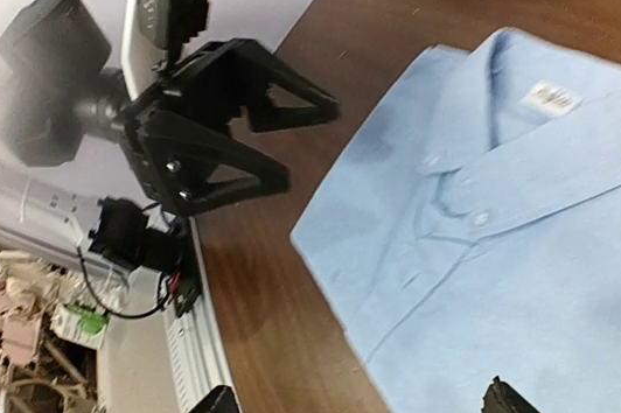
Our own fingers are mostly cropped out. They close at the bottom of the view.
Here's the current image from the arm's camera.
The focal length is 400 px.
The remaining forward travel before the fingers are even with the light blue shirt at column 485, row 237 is 4.6 inches.
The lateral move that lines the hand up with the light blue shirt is 2.7 inches right.
